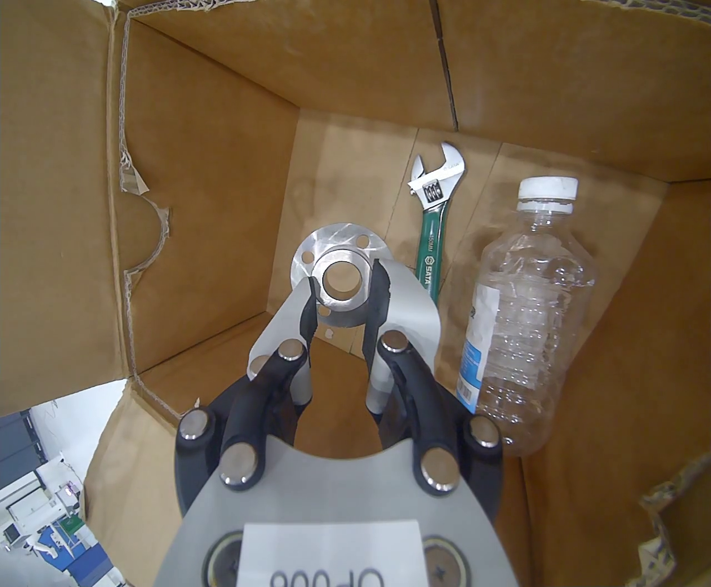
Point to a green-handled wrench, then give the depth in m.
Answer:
(430, 244), 0.217 m

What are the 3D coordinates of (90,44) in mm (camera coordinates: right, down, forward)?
(-125, -119, 115)

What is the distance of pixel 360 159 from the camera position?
22.8 centimetres

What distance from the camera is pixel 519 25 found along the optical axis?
70mm

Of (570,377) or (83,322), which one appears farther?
(570,377)

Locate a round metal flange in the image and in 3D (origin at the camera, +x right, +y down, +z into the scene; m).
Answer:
(333, 239), at (-0.006, -0.022, 0.129)

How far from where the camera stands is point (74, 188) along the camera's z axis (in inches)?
5.36

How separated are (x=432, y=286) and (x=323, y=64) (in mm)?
169

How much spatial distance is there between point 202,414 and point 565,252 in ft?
0.63

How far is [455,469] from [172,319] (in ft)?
0.76

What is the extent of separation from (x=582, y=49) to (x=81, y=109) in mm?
213

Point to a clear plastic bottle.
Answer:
(527, 312)

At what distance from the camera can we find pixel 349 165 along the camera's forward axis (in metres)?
0.23

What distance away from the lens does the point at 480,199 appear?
0.20 meters

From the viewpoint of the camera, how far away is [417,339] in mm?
93

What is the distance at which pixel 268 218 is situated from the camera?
0.871ft

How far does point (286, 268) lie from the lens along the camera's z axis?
0.29 m

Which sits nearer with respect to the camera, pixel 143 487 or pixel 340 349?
pixel 143 487

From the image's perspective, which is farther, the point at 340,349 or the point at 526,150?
the point at 340,349

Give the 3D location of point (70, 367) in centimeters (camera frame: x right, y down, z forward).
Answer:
(-18.2, 5.4, 16.7)
